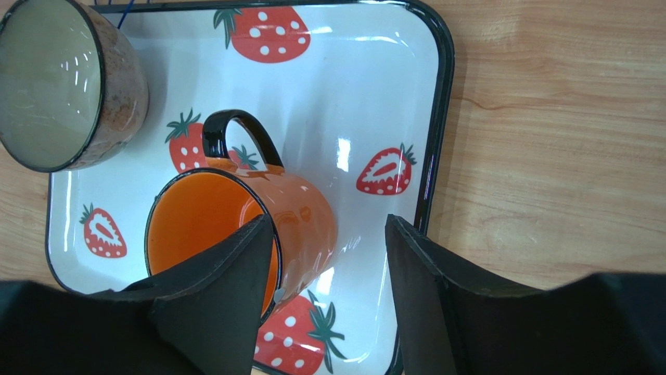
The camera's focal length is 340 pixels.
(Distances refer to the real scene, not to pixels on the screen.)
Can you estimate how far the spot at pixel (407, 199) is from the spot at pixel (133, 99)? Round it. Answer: 8 inches.
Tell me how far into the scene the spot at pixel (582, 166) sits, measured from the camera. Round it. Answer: 7 inches.
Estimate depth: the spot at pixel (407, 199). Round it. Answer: 8 inches.
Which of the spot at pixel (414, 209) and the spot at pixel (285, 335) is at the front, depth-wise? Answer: The spot at pixel (414, 209).
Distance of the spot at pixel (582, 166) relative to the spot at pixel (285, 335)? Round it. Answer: 9 inches.
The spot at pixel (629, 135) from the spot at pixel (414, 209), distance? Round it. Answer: 5 inches.
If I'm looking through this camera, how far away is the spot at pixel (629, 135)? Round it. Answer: 7 inches.
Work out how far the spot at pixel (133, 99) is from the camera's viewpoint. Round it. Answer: 10 inches.
